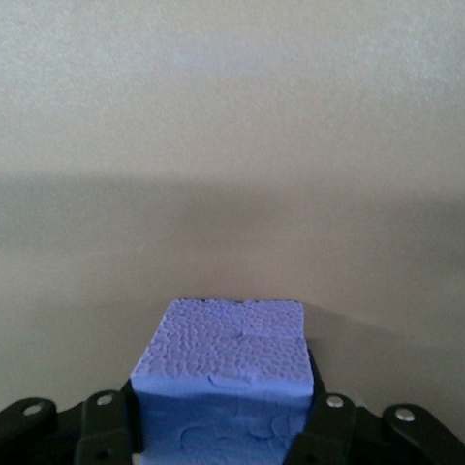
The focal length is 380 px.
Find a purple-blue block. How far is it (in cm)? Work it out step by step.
Position in the image: (223, 382)
Endpoints: (132, 382), (313, 382)
Apparent size = 313 - 132 = 181 px
True size ≈ 5.4 cm
Distance = focal length · true size / apparent size = 380 · 5.4 / 181 = 11.3 cm
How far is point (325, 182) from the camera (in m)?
0.151
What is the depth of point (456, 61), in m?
0.138
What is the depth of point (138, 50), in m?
0.142
